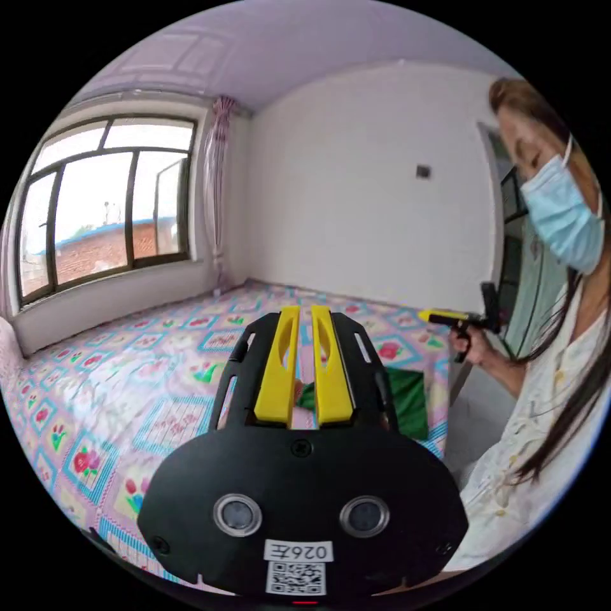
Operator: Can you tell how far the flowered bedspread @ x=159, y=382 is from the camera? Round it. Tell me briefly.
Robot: Maybe 0.5 m.
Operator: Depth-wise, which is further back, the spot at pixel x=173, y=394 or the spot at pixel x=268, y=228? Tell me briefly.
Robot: The spot at pixel x=268, y=228 is further away.
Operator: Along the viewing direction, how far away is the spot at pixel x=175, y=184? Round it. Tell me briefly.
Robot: About 1.2 m.
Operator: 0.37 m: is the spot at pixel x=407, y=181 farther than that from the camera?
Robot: Yes.
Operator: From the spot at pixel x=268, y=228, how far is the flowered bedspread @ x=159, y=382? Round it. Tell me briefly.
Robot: Approximately 1.6 m.
